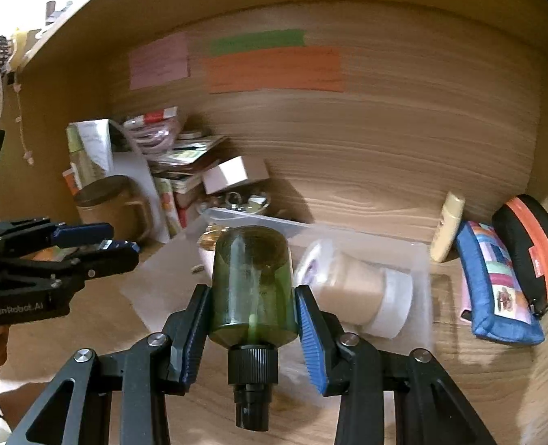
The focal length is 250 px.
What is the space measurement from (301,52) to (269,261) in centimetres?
30.1

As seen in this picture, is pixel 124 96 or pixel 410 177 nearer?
pixel 410 177

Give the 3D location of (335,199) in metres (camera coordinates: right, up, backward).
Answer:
(0.094, 0.036, -0.377)

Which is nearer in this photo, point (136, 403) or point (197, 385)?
point (136, 403)

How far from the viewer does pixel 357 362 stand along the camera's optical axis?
6.5 centimetres

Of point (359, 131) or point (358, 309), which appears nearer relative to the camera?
point (358, 309)

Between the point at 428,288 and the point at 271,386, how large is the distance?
157 mm

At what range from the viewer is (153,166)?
0.319 metres

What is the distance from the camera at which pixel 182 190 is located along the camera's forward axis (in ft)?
1.093

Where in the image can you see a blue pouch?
[498, 282]

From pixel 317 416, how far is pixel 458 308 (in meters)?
0.216

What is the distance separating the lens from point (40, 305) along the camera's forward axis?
7.8 centimetres

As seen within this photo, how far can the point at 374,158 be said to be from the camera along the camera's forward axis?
1.065ft

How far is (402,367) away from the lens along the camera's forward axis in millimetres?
66

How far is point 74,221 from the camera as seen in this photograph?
0.386 metres

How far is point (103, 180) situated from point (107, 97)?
240 mm

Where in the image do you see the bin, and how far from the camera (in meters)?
[335,233], 0.258 meters

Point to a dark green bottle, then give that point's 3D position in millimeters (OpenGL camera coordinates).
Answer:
[253, 282], at (-9, -25, -103)

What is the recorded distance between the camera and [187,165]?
0.318 metres

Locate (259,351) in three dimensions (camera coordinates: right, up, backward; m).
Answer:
(-0.005, -0.050, -0.089)
